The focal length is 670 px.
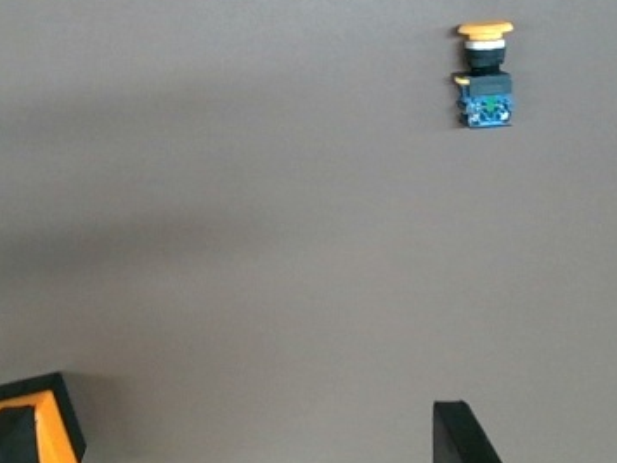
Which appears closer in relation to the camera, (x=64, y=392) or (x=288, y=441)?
(x=64, y=392)

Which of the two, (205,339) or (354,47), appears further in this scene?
(205,339)

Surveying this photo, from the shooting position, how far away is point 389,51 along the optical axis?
1.657 ft

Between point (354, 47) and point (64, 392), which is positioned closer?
point (354, 47)

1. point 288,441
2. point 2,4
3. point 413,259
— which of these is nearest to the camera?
point 2,4

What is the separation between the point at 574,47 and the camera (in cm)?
51.6

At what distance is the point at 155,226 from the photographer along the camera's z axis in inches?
20.91

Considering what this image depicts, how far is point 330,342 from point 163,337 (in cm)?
13.9

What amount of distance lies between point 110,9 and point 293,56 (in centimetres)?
14.1

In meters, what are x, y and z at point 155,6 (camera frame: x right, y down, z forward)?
(-0.114, -0.167, 0.479)

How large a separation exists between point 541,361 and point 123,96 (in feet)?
1.36

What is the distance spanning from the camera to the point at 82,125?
1.645 feet

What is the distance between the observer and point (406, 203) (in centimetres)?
54.4

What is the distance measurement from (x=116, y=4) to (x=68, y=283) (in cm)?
22.5

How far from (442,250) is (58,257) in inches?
12.26

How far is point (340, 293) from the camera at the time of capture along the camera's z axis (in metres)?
0.56

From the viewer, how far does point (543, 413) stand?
615 millimetres

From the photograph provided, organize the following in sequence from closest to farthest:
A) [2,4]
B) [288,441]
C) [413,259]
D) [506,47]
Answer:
[2,4] < [506,47] < [413,259] < [288,441]

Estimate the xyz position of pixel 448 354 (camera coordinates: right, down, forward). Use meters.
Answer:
(0.118, 0.104, 0.589)

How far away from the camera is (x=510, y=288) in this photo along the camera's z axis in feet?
1.89

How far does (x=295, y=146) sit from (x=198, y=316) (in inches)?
6.39

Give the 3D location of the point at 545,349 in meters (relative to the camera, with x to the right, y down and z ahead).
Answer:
(0.203, 0.100, 0.595)

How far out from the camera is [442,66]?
0.51 m
